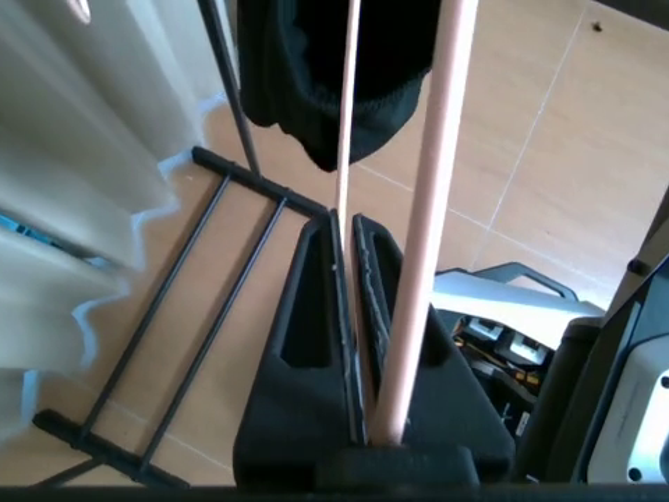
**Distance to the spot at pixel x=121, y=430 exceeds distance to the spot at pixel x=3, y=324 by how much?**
10.1 inches

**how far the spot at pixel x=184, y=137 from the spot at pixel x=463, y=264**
31.7 inches

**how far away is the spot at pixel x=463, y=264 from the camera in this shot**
48.4 inches

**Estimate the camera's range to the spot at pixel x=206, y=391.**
43.9 inches

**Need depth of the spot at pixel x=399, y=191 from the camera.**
49.9 inches

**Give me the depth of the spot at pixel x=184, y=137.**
45.9 inches

